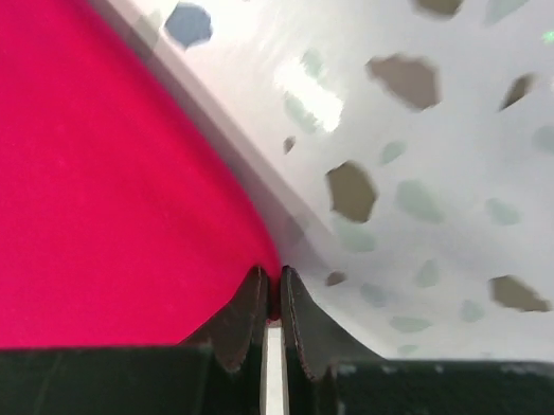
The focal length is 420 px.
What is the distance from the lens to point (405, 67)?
11.0 centimetres

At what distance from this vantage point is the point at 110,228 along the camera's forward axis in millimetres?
161

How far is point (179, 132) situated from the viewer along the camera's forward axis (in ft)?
0.441

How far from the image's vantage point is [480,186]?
0.117 meters

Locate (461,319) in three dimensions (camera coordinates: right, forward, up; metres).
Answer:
(0.064, 0.141, -0.039)

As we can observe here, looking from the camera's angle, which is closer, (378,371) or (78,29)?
(378,371)

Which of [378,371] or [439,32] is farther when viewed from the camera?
[439,32]

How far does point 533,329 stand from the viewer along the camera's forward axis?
13.4 cm

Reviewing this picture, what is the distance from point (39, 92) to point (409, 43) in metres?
0.120

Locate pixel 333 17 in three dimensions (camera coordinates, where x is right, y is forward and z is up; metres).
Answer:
(0.015, 0.110, 0.050)

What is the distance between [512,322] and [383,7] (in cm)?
10.6

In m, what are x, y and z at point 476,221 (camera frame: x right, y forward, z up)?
(0.059, 0.122, -0.004)

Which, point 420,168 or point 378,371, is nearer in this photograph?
point 378,371

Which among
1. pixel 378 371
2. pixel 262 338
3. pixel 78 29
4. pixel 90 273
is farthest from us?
pixel 90 273

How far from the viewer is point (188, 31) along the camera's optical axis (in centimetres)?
12.6

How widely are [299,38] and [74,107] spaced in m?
0.079

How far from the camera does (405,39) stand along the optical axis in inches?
4.21

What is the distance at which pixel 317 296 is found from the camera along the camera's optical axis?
0.521ft

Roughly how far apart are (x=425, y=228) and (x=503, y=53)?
5.3 cm

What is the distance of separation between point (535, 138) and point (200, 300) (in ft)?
0.409

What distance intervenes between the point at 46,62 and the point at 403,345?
159 millimetres

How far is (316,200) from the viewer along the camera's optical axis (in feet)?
0.456

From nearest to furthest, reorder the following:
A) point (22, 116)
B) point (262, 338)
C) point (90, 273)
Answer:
point (262, 338) < point (22, 116) < point (90, 273)
